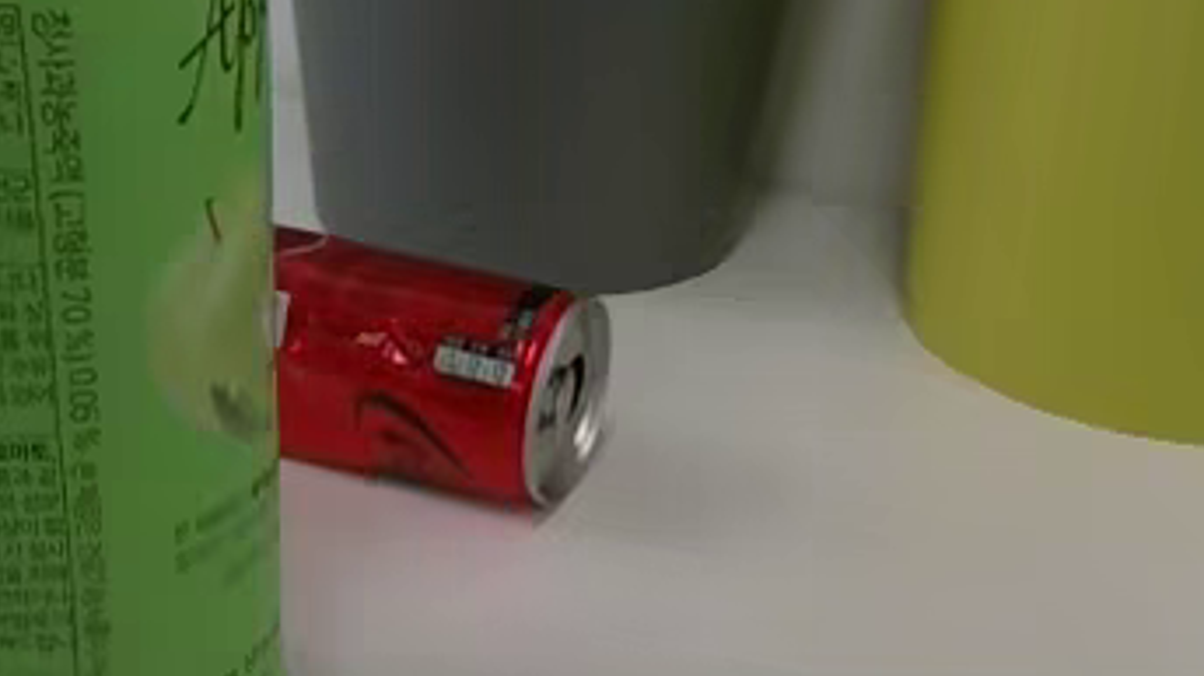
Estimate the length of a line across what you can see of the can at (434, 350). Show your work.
Real size ≈ 5.1 cm
Opposite edges: (408, 476), (453, 267)
Size in pixels = √((453 − 408)² + (476 − 267)²) = 214 px
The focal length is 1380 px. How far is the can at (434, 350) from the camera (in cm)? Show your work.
Distance = focal length × real size / size in pixels = 1380 × 5.1 / 214 = 32.9 cm
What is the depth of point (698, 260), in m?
0.494
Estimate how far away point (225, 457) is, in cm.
20.7
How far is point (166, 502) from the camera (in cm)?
19.9
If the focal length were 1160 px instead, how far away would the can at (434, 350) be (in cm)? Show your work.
Distance = focal length × real size / size in pixels = 1160 × 5.1 / 214 = 27.6 cm
